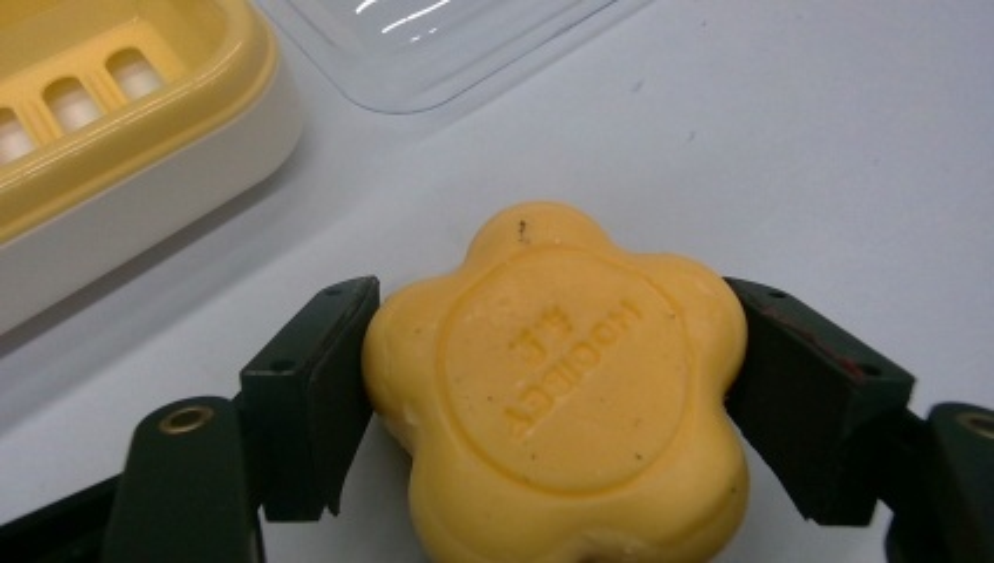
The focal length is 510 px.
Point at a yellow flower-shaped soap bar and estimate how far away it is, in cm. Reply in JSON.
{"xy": [554, 357], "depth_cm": 6.5}
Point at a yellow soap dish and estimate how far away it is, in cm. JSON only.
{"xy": [151, 109], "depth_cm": 9.6}
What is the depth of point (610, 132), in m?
0.14
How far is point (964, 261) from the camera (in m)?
0.12
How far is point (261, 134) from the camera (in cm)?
11.3
